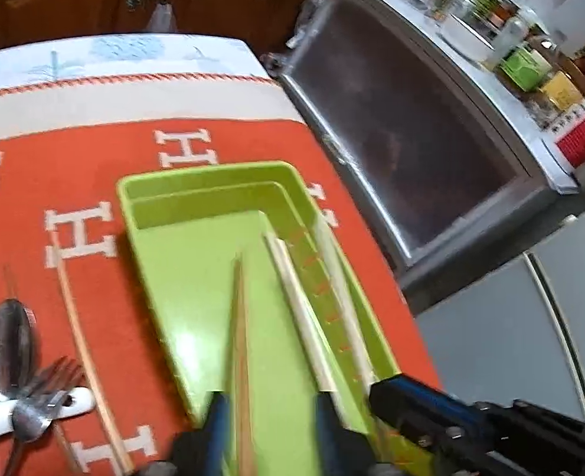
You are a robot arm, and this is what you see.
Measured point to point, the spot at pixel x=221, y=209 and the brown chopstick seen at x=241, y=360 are 10.4 centimetres apart.
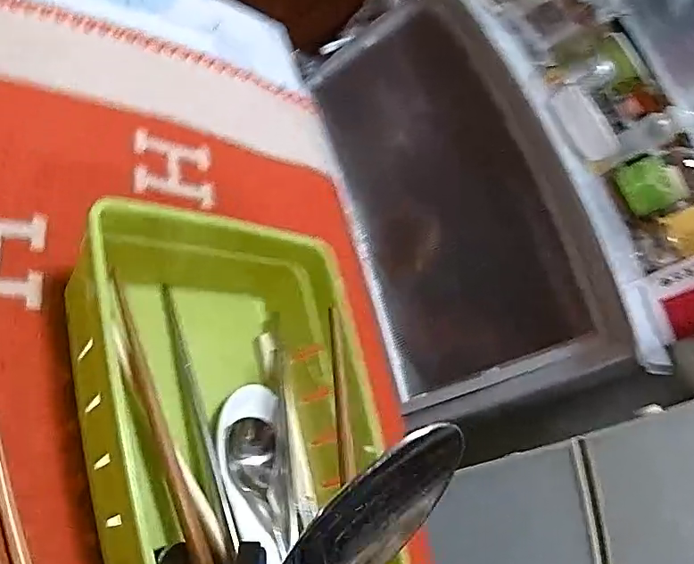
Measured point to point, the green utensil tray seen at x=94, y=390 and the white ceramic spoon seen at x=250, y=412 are 7.2 centimetres apart.
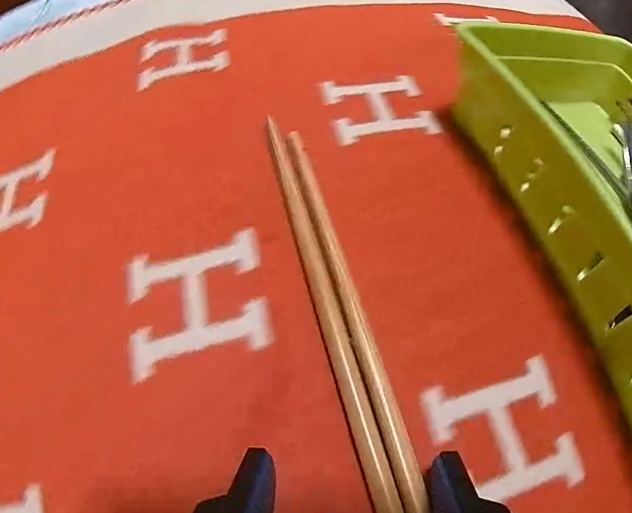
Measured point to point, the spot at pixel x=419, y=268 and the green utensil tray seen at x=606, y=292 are 6.5 centimetres apart.
